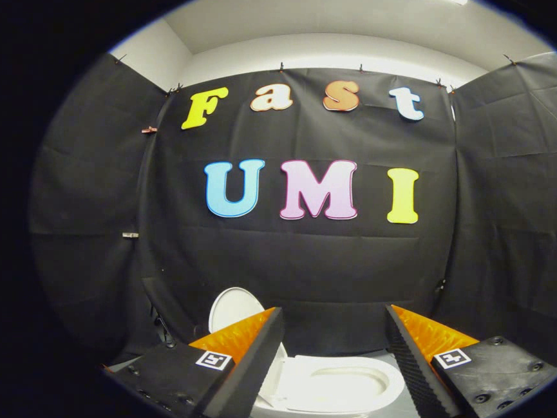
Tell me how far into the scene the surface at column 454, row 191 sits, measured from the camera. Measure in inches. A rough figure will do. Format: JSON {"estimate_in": 32}
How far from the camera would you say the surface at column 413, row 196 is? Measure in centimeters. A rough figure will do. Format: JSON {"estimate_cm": 86}
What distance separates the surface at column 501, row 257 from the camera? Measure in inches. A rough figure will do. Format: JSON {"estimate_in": 19}
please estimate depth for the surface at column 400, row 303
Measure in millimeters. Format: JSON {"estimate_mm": 865}
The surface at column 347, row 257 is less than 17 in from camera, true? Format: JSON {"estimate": false}
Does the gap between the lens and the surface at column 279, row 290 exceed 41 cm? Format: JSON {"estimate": true}
